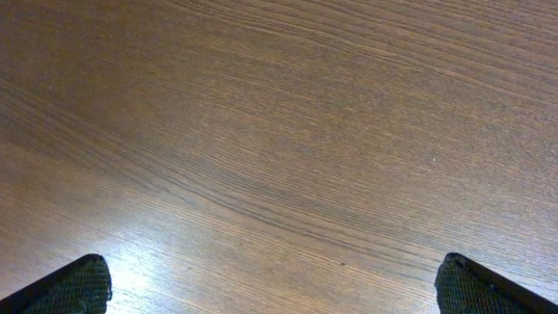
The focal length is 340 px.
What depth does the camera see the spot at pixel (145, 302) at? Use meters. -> 0.348 m
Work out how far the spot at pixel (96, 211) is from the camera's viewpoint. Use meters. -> 0.343 m
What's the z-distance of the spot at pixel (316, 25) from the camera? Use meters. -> 0.279 m
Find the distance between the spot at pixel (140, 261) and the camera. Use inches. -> 13.5 in
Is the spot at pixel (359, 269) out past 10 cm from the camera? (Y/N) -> Y
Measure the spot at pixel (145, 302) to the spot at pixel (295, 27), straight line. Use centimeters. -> 30.7 cm
